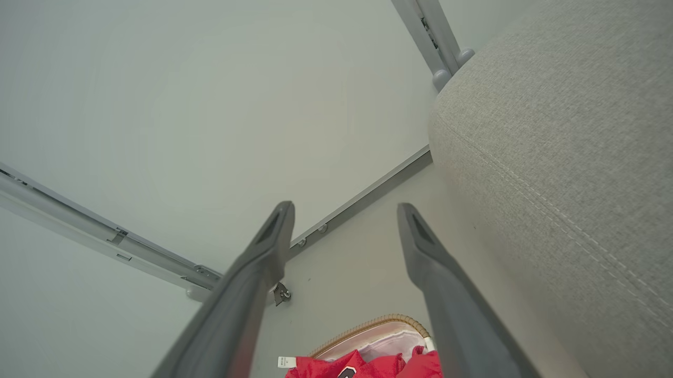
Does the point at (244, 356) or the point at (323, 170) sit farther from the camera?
Comparing the point at (323, 170) and the point at (244, 356), the more distant object is the point at (323, 170).
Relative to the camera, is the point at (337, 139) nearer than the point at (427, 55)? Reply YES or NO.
NO.
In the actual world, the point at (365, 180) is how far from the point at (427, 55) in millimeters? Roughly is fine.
Straight-line distance, the point at (365, 180) to the point at (427, 55): 350 mm.
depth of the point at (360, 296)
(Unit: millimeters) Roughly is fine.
The point at (360, 296) sits 654 mm from the camera.
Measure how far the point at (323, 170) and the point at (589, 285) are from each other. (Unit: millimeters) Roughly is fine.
In the real scene, the point at (323, 170) and the point at (589, 285) are separated by 605 mm, point to point.
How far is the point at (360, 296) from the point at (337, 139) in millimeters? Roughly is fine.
The distance from the point at (360, 296) to the point at (337, 139) is 405 mm.
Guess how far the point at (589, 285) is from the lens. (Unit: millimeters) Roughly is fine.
The z-distance from the camera to the point at (589, 285) is 164 mm.
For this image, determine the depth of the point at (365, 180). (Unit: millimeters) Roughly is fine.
From the lens, the point at (365, 180) is about 756 mm away.
